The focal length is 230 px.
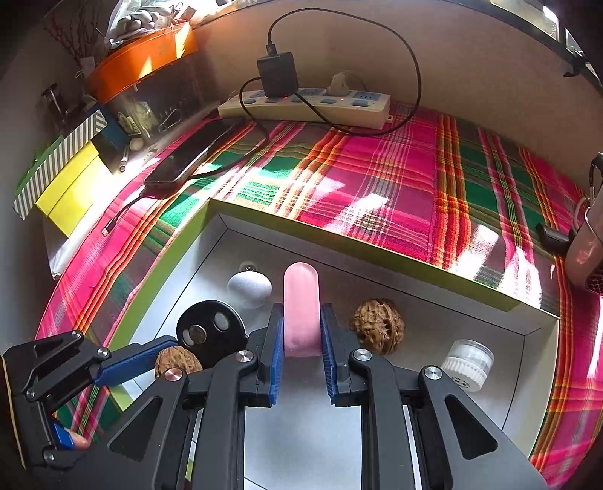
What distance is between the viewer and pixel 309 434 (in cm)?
9.4

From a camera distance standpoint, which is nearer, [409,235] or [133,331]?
[133,331]

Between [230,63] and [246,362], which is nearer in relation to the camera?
[246,362]

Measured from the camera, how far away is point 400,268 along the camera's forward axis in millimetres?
110

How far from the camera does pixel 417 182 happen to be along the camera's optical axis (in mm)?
180

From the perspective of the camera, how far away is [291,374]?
0.114 m

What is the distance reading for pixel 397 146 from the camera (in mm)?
213

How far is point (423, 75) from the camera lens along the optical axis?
0.229m

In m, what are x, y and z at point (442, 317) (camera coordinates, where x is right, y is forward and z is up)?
(0.084, 0.114, -0.038)

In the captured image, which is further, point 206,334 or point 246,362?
point 206,334

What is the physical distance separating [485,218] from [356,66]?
0.967 ft

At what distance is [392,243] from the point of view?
0.149 metres

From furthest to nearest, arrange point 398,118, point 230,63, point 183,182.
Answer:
1. point 230,63
2. point 398,118
3. point 183,182

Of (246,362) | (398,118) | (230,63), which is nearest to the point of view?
(246,362)

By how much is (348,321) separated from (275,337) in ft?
0.168

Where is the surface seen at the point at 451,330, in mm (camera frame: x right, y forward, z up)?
(89, 109, -45)

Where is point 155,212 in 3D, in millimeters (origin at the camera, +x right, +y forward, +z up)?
(-155, 213, 43)

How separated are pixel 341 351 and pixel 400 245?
94 mm

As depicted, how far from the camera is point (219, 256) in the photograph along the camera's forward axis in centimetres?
16.4

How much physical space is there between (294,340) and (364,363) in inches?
1.61

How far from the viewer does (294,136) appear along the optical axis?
0.811ft

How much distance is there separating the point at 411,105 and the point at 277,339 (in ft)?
1.200

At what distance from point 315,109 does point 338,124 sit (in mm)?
35
